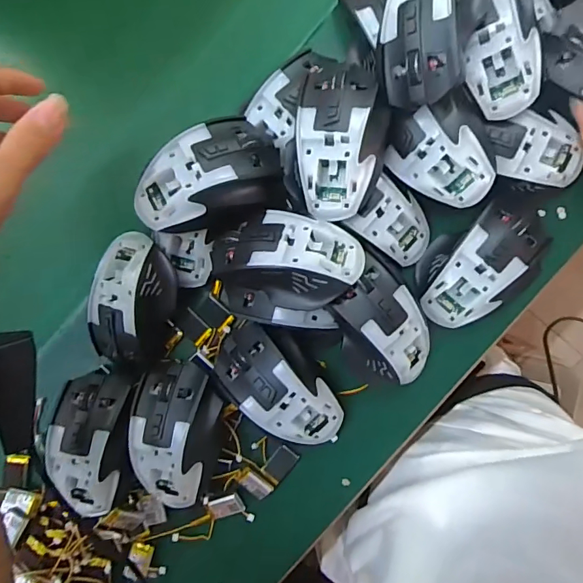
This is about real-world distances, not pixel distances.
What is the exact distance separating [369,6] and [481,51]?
0.329 ft

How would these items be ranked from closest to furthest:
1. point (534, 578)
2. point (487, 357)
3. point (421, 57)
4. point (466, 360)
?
point (534, 578), point (421, 57), point (466, 360), point (487, 357)

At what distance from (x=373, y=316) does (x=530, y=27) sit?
0.747ft

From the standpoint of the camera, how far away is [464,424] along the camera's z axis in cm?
43.5

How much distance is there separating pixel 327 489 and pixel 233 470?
0.08 meters

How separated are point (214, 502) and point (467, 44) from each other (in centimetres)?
41.0

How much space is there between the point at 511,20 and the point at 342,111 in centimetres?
13.0

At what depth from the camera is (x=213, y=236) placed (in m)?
0.37

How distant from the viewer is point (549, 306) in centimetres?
102.3

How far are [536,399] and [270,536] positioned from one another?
31.2cm

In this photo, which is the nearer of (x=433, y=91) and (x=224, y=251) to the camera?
(x=433, y=91)

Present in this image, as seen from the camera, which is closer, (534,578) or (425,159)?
(534,578)

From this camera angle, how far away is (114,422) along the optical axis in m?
0.38

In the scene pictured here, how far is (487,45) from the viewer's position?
0.33 m

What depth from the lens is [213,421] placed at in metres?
0.37

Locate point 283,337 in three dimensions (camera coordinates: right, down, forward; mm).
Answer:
(-7, 38, 376)

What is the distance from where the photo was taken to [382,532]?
39.8 centimetres

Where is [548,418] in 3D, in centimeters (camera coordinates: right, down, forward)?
(23.0, 11.4, 41.0)

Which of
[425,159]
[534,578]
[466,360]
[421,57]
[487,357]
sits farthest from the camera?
[487,357]

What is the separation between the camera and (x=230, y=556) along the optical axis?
0.41 meters

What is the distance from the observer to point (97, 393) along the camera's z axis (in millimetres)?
385

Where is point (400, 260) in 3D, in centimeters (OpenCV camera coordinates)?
(9.1, -2.6, 38.4)

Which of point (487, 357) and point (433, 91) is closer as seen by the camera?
point (433, 91)
